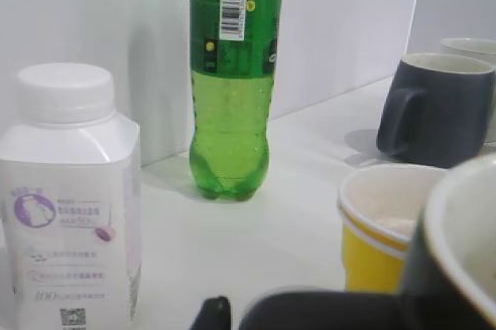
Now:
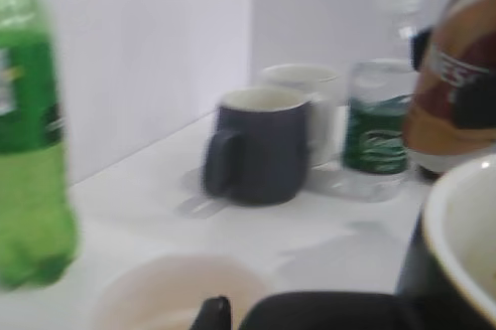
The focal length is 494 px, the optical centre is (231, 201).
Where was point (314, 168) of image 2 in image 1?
[486, 144]
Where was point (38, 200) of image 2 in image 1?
[245, 124]
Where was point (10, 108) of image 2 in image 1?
[241, 37]
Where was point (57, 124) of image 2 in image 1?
[273, 58]
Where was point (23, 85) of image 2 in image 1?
[258, 16]
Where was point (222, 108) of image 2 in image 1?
[406, 65]
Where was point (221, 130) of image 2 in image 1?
[401, 89]
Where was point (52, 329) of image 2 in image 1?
[246, 234]
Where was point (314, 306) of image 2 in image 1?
on the gripper
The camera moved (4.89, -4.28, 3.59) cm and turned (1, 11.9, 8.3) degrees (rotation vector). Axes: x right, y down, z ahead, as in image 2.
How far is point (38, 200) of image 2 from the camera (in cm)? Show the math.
In image 1: (245, 124)
Lens distortion: small
Corrected for the turn = (245, 124) rotated by (-1, -11.9, -8.3) degrees = (131, 138)
Disparity in x = 131 - 38 = 93 px
Pixels from centre = 131 - 231 = -100 px
Depth = (focal length * move right - pixels from centre * move ahead) / disparity = (494 * 4.89 - (-100) * 3.59) / 93 = (2415.66 - (-359)) / 93 = 2774.66 / 93 = 29.8 cm
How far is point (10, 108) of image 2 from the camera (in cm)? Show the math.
In image 1: (241, 37)
Lens distortion: small
Corrected for the turn = (241, 37) rotated by (-1, -11.9, -8.3) degrees = (114, 51)
Disparity in x = 114 - 10 = 104 px
Pixels from centre = 114 - 231 = -117 px
Depth = (focal length * move right - pixels from centre * move ahead) / disparity = (494 * 4.89 - (-117) * 3.59) / 104 = (2415.66 - (-420.03)) / 104 = 2835.69 / 104 = 27.3 cm
